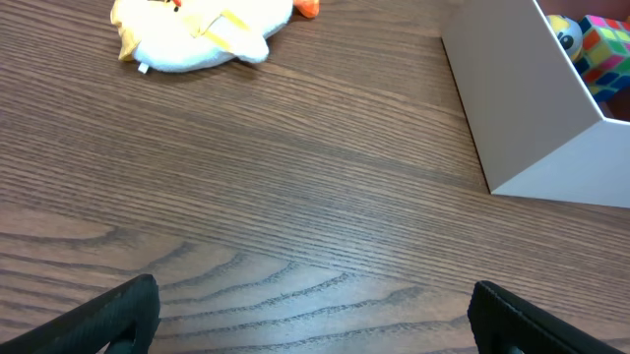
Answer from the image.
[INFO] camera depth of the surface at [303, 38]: 288 mm.
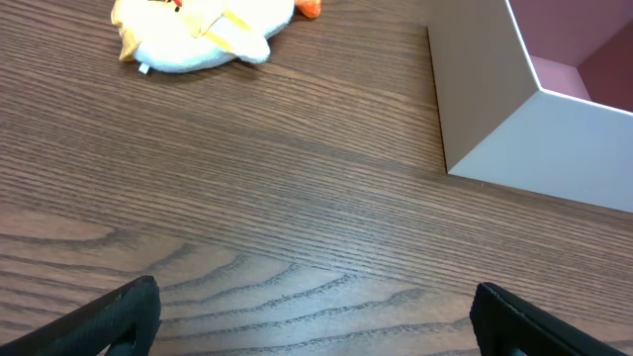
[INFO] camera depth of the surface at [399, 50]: 310 mm.
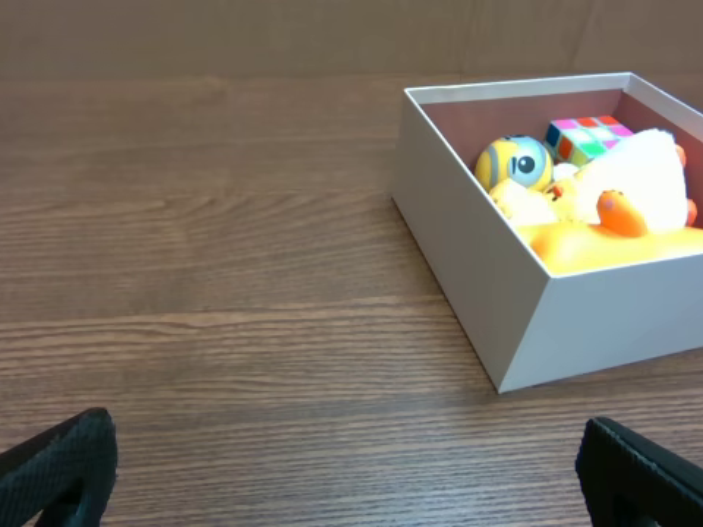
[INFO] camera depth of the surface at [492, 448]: 235 mm.
